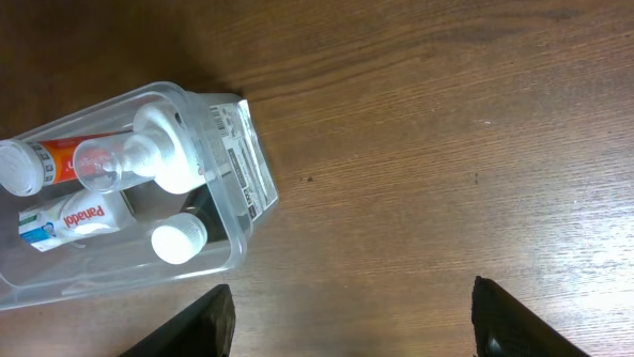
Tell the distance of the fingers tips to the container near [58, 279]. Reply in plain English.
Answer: About 34.1 centimeters.
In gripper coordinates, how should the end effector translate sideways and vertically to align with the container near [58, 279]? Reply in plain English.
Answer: Go 25.7 centimeters left and 14.5 centimeters down.
